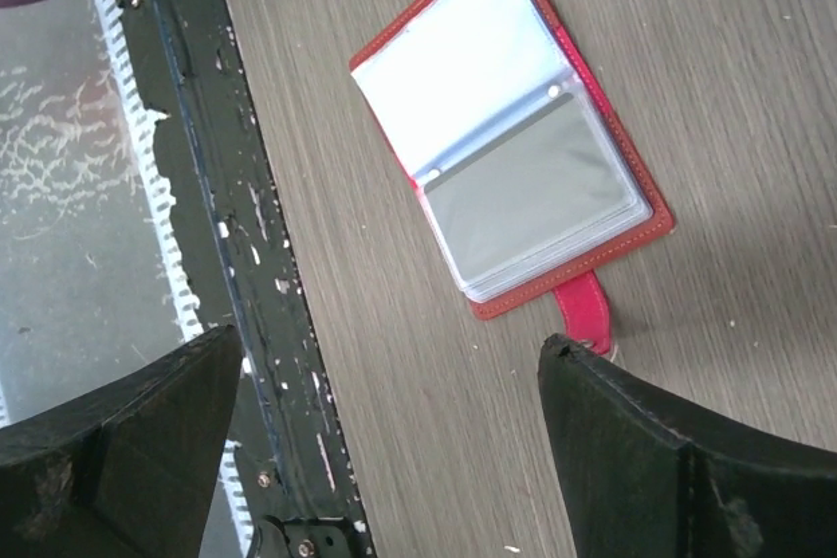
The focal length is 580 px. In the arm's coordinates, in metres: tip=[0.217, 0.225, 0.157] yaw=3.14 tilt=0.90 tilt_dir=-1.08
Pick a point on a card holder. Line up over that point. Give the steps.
Card holder: pixel (507, 148)
Going straight down, the gripper lands at: (549, 283)
Gap right in the picture ≈ -0.019 m
Gap up in the picture ≈ 0.063 m
Picture right, in the arm's axes = (cos(yaw), sin(yaw)) = (cos(3.14), sin(3.14)) = (-1.000, 0.002)
Picture up, in the arm's axes = (-sin(yaw), cos(yaw)) = (-0.002, -1.000)
Move = gap right · picture right + gap up · picture up = -0.019 · (-1.000, 0.002) + 0.063 · (-0.002, -1.000) = (0.019, -0.063) m
Goal = tip + move = (0.217, 0.225) + (0.019, -0.063) = (0.236, 0.162) m
Distance to move = √(0.019² + (-0.063)²) = 0.066 m
Lined up already (within 0.02 m)? 0.066 ≥ 0.02, so no
